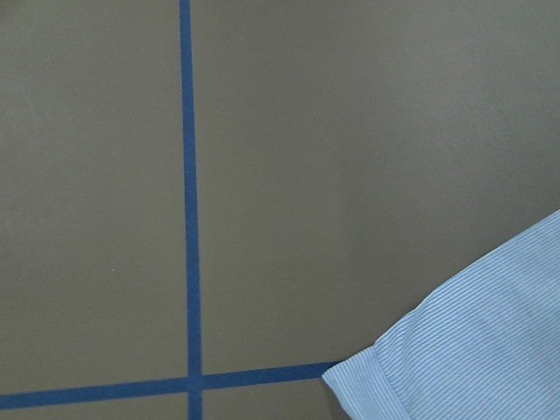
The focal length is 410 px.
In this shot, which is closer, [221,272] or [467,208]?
[221,272]

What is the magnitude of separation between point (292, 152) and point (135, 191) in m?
0.133

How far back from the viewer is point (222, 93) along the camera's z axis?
359 mm

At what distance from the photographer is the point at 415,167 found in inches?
13.56

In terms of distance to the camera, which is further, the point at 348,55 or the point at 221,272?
the point at 348,55

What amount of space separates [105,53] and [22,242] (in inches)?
7.11

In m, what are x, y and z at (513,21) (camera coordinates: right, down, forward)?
(0.229, -0.188, 0.398)

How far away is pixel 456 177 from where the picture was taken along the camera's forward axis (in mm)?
343

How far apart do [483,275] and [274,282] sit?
0.162 m

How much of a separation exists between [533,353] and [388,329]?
0.356ft

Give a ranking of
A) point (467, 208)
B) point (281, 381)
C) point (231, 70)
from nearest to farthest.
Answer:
1. point (281, 381)
2. point (467, 208)
3. point (231, 70)

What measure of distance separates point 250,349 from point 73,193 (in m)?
0.186

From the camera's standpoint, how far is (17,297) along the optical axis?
299 millimetres

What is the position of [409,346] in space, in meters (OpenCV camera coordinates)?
(0.093, 0.097, 0.294)

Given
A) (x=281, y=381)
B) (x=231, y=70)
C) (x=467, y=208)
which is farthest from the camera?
(x=231, y=70)

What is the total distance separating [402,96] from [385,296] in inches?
7.06

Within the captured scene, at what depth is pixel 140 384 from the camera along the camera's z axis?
11.17 inches

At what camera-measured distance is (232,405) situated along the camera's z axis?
282 millimetres

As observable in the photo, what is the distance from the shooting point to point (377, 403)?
0.279 m

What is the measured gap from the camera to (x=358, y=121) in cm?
35.6

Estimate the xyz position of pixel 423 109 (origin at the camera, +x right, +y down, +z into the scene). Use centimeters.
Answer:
(12.7, -9.1, 36.3)

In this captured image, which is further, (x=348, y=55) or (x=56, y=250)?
(x=348, y=55)

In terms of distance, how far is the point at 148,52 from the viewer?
0.370 m
